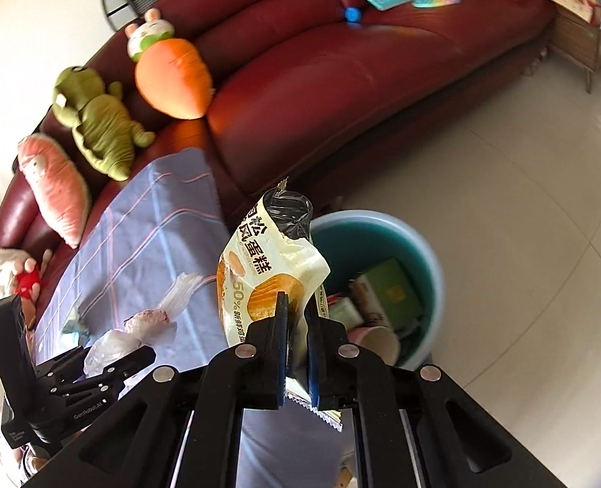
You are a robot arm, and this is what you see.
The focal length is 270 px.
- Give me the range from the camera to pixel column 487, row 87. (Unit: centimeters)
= 64
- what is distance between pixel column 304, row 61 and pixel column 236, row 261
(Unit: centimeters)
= 70
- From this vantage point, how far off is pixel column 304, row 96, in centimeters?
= 54
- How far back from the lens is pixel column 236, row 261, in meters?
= 0.14
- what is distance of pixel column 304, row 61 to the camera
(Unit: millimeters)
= 611
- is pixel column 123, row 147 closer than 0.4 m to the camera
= No
